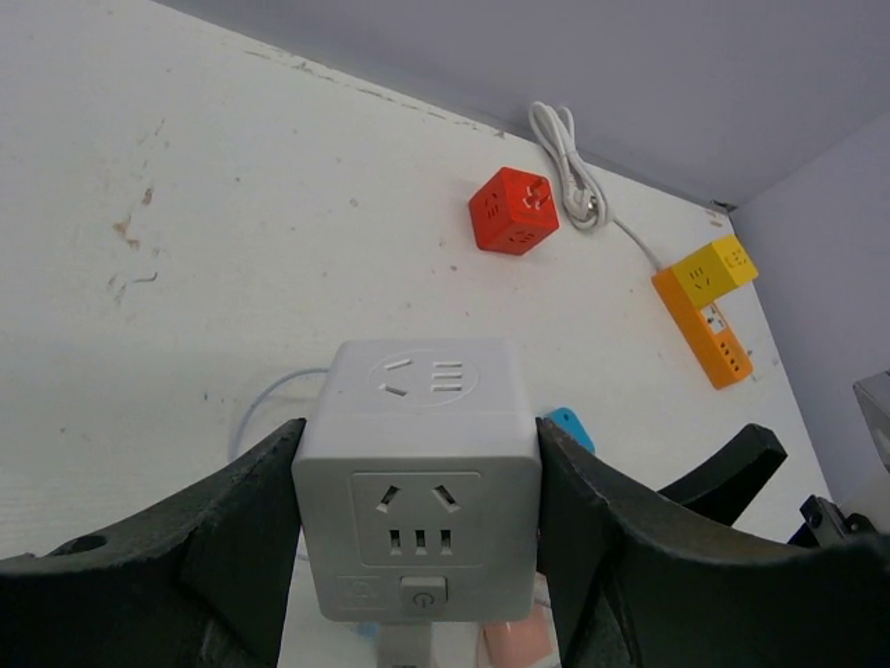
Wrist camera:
Any idea how wide the white plastic cube socket at column 419, row 404 is? (in millimeters) No need to be exact. Just the number.
=> 56
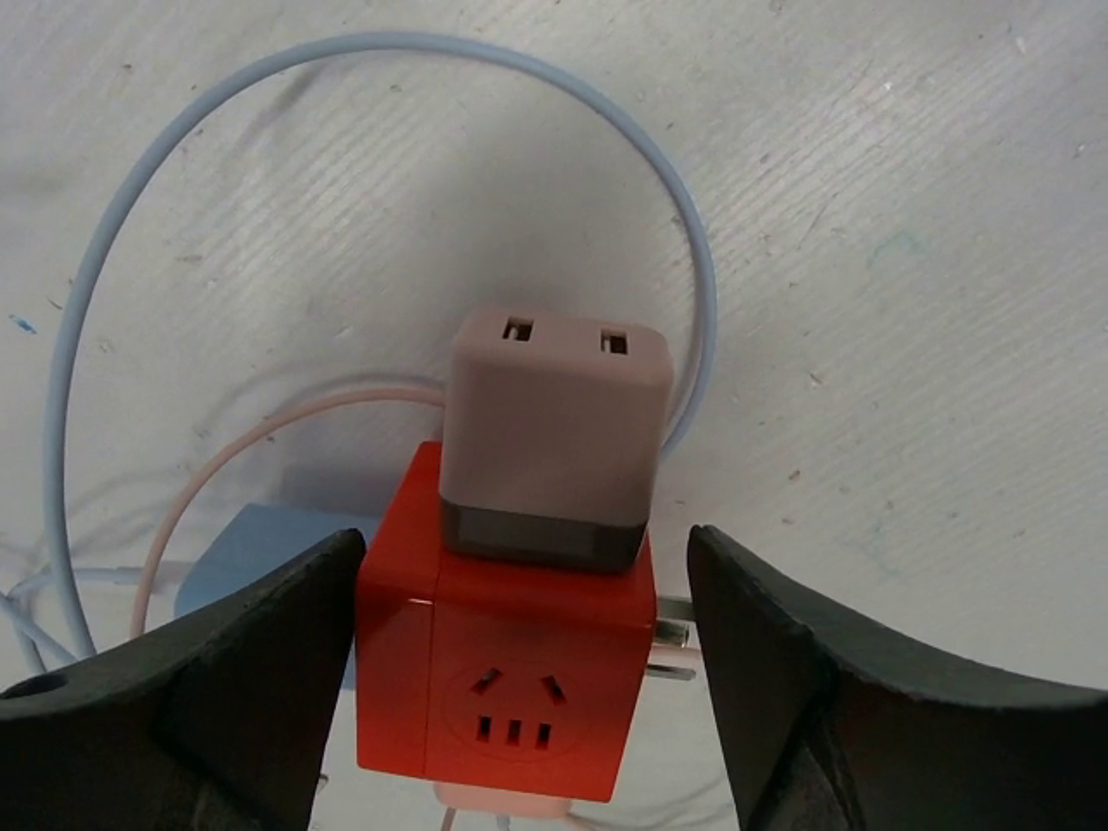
Any idea how wide the taupe plug at column 551, row 442 is? (in millimeters) No need to be exact. Just the number.
=> 41
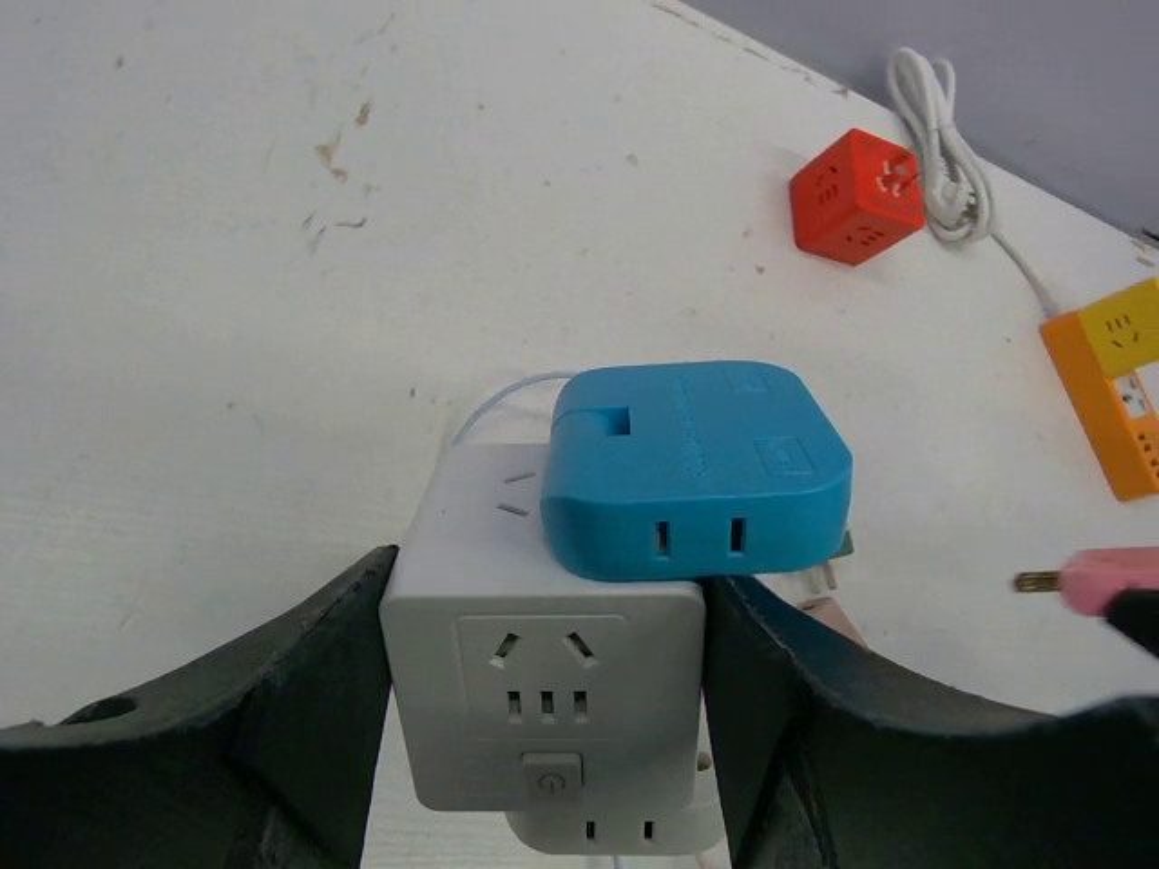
Any idea how wide the blue plug at column 698, row 462 is? (in millimeters) No need to be exact. Just the number.
=> 54
